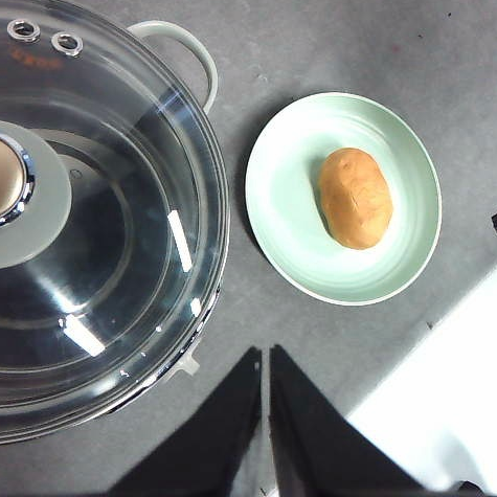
After a vertical flip (top swapped with bottom), which half of the image would the potato at pixel x=357, y=204 be in, left or right? Answer: Right
In a horizontally flipped, selfie-style version of this photo, is the potato at pixel x=357, y=204 on the right or left? Answer: Left
